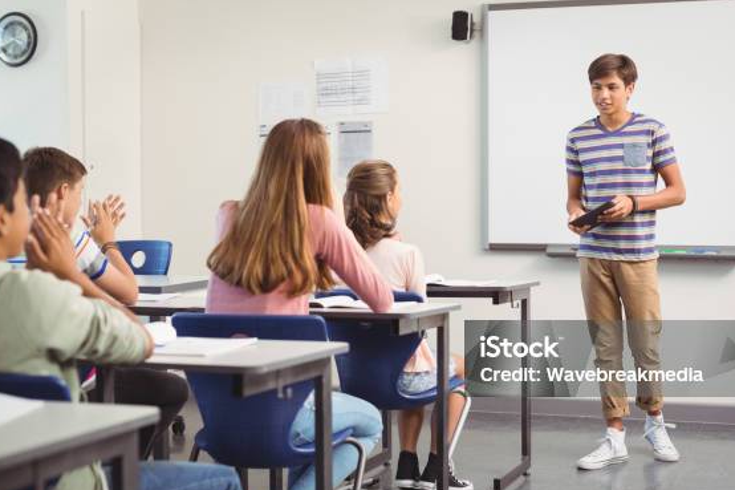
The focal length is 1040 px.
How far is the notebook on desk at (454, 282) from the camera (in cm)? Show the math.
Edges: (424, 278), (494, 284)
True size ≈ 26.3 cm
Size in pixels = √((494 − 424)² + (284 − 278)²) = 70 px
Depth = focal length × true size / size in pixels = 1040 × 26.3 / 70 = 390.7 cm
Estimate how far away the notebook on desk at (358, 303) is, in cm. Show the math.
Edges: (312, 300), (421, 303)
True size ≈ 32.9 cm
Size in pixels = √((421 − 312)² + (303 − 300)²) = 109 px
Depth = focal length × true size / size in pixels = 1040 × 32.9 / 109 = 313.9 cm
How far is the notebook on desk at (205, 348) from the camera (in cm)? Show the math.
Edges: (156, 346), (248, 345)
True size ≈ 18.8 cm
Size in pixels = √((248 − 156)² + (346 − 345)²) = 92 px
Depth = focal length × true size / size in pixels = 1040 × 18.8 / 92 = 212.5 cm
